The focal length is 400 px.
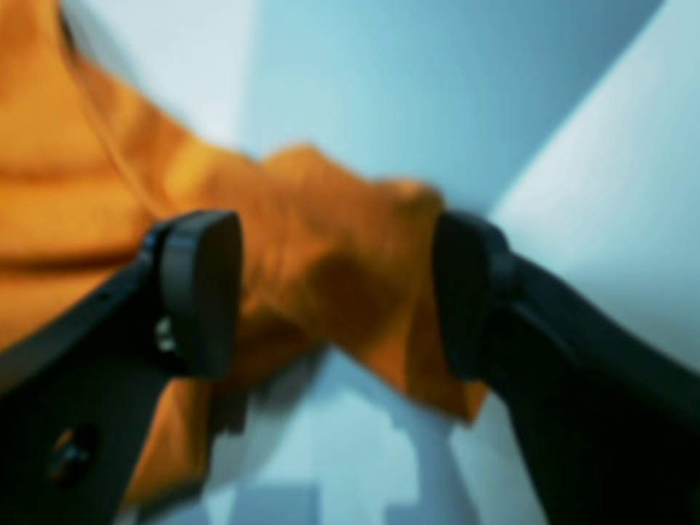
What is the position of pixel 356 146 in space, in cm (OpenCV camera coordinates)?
(0.3, -5.2, 17.9)

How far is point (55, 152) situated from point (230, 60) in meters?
0.092

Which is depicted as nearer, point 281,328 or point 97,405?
point 97,405

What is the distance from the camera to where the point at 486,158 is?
16.9cm

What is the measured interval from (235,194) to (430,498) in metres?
0.143

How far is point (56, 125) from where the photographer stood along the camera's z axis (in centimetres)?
18.5

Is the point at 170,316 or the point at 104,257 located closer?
the point at 170,316

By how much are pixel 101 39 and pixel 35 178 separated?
91 mm

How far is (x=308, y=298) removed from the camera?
0.514ft

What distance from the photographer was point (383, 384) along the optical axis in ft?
0.547

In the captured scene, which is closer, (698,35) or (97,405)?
(97,405)

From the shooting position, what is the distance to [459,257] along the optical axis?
9.2 cm

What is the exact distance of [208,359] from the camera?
8.9 cm

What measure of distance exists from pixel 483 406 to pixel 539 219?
0.077m

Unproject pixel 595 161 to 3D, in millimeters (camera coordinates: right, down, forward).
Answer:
(96, -40, 161)

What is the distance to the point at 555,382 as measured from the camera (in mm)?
66

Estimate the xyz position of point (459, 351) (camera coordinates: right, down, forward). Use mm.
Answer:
(24, 20, 91)

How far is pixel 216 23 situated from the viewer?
199 millimetres

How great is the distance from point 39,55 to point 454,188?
22.6cm

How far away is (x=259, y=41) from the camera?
0.193 meters

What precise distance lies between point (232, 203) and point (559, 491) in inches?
5.34
